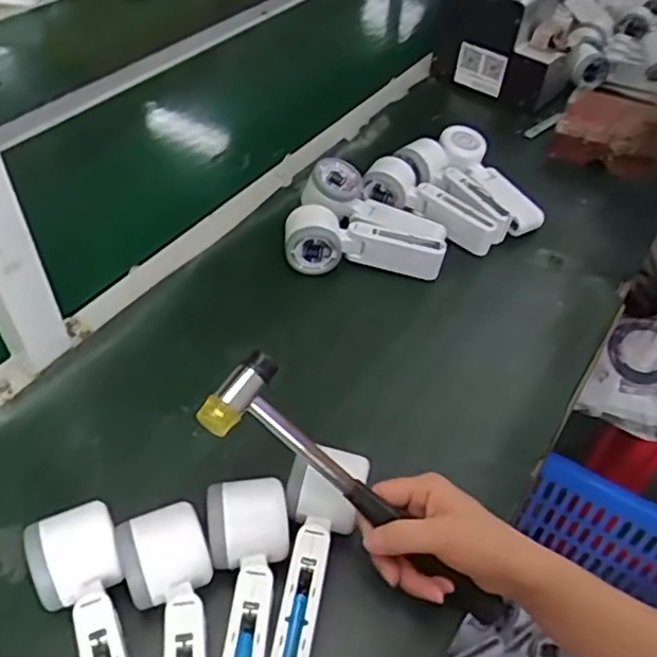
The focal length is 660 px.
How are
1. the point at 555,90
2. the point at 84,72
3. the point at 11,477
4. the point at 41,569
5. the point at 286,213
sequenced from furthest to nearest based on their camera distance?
the point at 84,72 > the point at 555,90 > the point at 286,213 > the point at 11,477 > the point at 41,569

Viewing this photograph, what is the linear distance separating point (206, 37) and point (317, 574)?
134.9 centimetres

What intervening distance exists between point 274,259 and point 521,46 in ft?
2.084

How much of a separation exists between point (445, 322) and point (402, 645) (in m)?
0.347

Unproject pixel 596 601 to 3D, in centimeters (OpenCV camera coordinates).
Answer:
(18.1, 18.5, 44.6)

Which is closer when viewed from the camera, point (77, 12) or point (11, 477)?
point (11, 477)

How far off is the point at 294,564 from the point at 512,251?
488 millimetres

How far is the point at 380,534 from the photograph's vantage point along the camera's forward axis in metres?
0.442

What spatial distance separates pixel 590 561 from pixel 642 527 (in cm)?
12.2

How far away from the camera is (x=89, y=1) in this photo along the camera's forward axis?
128.4 centimetres

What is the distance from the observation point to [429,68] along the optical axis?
1.129 meters

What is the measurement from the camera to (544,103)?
1.077 m

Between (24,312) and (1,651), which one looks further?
(24,312)

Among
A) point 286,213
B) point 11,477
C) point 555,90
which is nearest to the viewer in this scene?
point 11,477

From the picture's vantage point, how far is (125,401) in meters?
0.561

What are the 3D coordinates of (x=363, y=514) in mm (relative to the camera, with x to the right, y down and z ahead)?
(24, 128, 452)

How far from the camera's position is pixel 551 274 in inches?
30.19

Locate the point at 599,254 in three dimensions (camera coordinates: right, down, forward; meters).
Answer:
(0.325, -0.088, 0.790)

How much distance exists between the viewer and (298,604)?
43.1 centimetres

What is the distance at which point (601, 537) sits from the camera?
100.1 cm

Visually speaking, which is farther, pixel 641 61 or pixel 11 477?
pixel 641 61

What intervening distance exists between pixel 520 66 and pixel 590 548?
0.768 metres

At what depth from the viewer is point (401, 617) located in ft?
1.513
